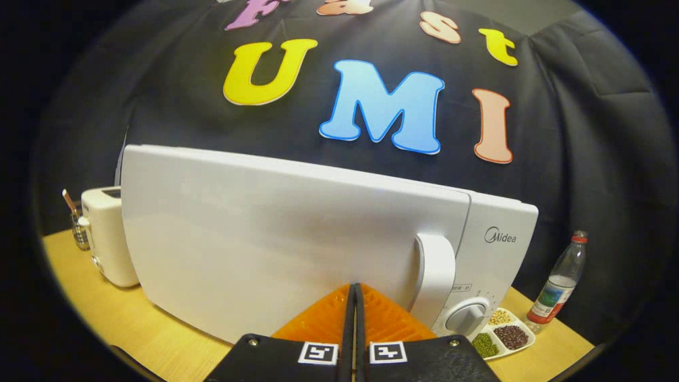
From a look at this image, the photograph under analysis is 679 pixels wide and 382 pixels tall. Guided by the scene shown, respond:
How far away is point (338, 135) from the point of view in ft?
1.977

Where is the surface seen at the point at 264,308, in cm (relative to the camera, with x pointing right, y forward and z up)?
(-6.2, 14.5, -10.4)

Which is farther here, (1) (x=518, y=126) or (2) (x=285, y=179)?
(1) (x=518, y=126)

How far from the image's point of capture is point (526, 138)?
53.5 cm

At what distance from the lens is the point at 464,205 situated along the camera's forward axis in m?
0.120

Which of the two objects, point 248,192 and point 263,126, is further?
point 263,126

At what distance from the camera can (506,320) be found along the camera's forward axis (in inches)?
8.62

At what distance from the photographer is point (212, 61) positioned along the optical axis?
610mm

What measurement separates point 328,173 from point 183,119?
802 millimetres

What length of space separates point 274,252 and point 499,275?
6.46 inches

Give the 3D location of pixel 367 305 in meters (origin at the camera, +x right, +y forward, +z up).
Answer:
(0.014, 0.108, -0.074)

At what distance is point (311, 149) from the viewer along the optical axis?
60.9 cm

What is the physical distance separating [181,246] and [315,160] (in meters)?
0.490

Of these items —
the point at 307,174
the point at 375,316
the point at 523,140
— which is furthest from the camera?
the point at 523,140

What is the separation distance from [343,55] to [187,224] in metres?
0.712

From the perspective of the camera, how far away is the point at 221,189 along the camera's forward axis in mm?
135

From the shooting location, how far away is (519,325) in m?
0.191
